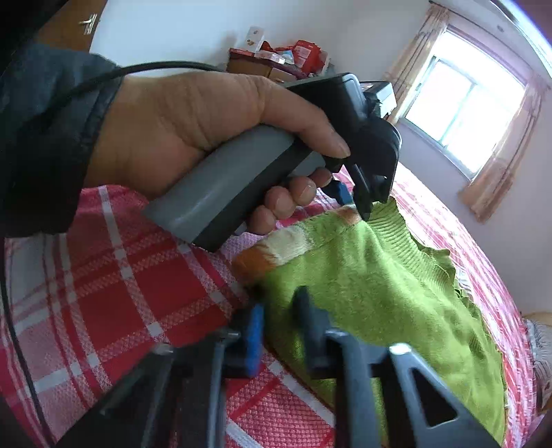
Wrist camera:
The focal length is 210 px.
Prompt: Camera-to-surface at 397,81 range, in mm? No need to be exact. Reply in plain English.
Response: The camera is separated from the surface at 397,81 by 1366mm.

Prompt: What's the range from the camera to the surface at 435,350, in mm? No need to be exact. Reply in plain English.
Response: The depth of the surface at 435,350 is 110mm.

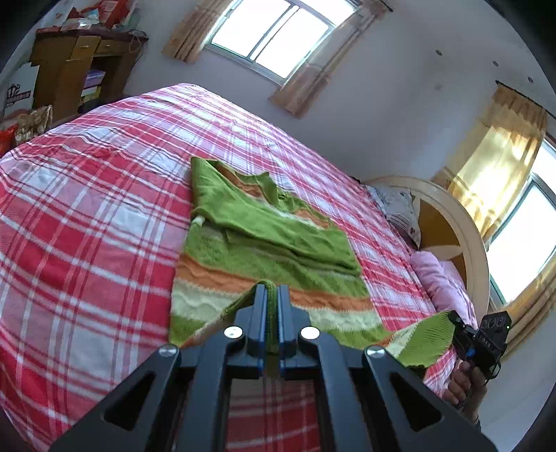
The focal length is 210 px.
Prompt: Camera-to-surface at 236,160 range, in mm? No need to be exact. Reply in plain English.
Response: The camera is separated from the surface at 236,160 by 533mm.

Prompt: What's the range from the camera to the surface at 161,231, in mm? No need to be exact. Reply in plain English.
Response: The depth of the surface at 161,231 is 247mm.

